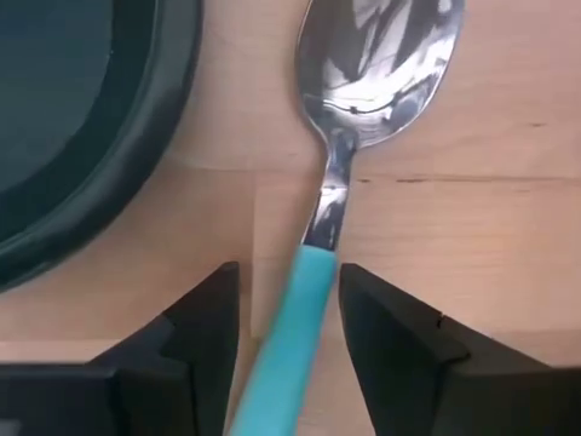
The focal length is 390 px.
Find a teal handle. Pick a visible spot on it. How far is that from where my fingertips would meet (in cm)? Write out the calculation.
Where the fingertips would meet: at (295, 283), depth ≈ 10.9 cm
Teal handle: at (274, 394), depth ≈ 10.1 cm
Ahead = object depth − fingertip depth = 10.1 − 10.9 = -0.8 cm
Right of the fingertips ≈ -0.6 cm
Down from the fingertips ≈ 2.8 cm
Distance = √(ahead² + right² + down²) = √((-0.8)² + (-0.6)² + 2.8²) = 3.0 cm
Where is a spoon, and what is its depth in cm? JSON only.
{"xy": [375, 44], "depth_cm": 9.8}
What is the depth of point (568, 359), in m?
0.121
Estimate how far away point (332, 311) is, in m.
0.110
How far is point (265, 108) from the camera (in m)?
0.101
